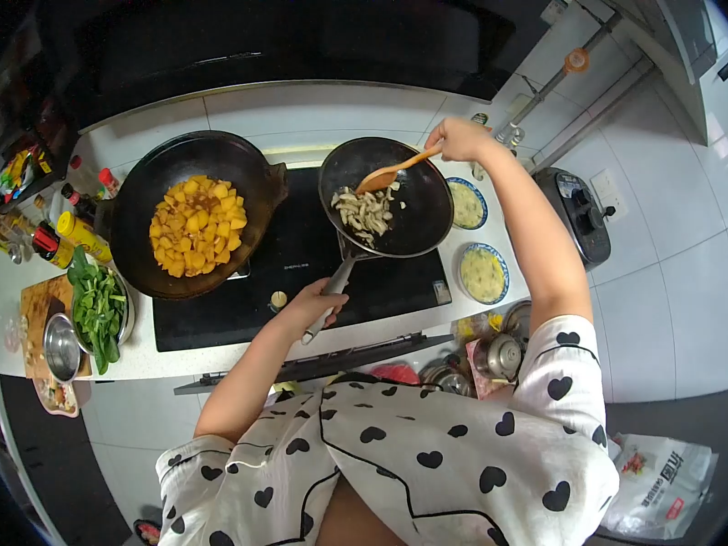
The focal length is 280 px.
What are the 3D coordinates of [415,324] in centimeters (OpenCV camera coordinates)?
(13.1, 13.3, 69.9)

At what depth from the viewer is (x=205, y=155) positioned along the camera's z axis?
51.3 centimetres

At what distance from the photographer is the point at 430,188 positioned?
66.4 cm

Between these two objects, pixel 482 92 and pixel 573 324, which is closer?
pixel 573 324

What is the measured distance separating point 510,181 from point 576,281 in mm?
134

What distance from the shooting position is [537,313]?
0.878 feet

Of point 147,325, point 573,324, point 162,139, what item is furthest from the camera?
point 147,325

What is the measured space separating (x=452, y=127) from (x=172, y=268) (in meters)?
0.56

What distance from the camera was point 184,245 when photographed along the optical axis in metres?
0.48

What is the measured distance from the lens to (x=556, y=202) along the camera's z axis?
0.62m

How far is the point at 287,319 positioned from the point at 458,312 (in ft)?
1.66

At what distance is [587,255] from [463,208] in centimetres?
39.9

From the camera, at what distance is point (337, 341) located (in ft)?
2.11

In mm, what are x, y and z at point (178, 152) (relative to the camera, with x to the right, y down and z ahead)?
(-424, -271, 490)

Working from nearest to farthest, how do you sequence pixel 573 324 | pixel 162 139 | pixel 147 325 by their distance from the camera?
pixel 573 324
pixel 162 139
pixel 147 325

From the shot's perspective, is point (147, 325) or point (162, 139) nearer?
point (162, 139)

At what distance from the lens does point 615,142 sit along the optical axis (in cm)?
53.8

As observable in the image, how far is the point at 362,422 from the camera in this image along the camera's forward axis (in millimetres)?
268

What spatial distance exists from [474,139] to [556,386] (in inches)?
11.66

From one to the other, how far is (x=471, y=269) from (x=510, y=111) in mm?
499

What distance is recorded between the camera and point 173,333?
51.6 centimetres

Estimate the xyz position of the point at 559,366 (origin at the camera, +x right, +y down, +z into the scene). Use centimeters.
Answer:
(17.5, 8.6, 19.6)
